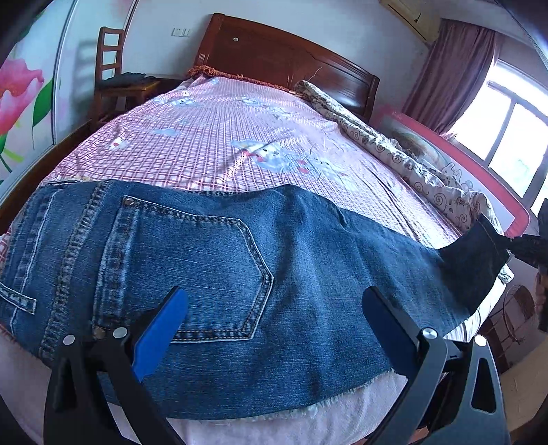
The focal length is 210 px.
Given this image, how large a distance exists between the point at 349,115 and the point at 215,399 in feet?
5.067

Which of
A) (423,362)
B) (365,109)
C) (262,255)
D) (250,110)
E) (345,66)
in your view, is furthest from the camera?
(365,109)

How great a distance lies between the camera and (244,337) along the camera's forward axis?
0.132 metres

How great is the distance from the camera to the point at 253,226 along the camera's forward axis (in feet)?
0.661

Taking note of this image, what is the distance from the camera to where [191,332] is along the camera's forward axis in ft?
0.385

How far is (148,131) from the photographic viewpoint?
0.334m

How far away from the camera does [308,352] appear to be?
13.5 cm

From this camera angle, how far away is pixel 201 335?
0.390 ft

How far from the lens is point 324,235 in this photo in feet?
0.830

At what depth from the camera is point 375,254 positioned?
0.258 m

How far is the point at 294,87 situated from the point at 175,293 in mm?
1751

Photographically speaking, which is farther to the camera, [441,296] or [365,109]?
[365,109]

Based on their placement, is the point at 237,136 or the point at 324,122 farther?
the point at 324,122

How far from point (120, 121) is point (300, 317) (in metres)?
0.483

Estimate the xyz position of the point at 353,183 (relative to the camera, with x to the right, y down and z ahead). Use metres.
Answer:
(0.183, -0.091, 0.465)

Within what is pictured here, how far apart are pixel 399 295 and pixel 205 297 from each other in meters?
0.221

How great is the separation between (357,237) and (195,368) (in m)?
0.241

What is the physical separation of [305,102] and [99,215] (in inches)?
57.11

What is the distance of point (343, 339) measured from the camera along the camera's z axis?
0.156m

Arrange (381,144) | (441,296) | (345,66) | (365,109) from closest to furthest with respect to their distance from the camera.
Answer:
(441,296) < (381,144) < (345,66) < (365,109)

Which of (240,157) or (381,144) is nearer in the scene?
(240,157)

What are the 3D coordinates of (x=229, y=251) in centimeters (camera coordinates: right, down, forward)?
(-3.6, 2.4, 16.9)

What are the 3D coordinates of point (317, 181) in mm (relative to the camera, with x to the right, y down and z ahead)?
(82, -77, 393)
